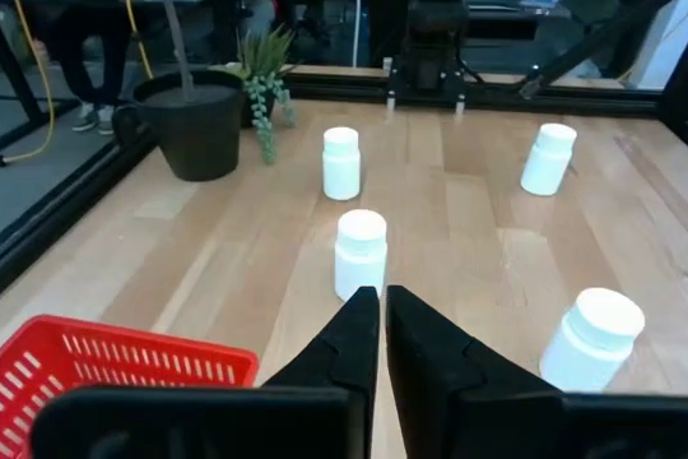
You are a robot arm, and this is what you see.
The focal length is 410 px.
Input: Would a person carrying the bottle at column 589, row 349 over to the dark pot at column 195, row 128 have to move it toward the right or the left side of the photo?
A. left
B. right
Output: A.
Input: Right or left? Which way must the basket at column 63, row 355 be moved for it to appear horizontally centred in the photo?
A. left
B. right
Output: B.
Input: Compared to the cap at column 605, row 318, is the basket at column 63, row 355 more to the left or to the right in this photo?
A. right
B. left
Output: B.
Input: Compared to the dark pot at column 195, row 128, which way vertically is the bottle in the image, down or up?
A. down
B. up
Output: A.
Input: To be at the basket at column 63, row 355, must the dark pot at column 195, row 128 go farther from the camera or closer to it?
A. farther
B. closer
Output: B.
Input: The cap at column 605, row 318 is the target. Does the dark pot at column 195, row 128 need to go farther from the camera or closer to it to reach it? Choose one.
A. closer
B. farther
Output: A.
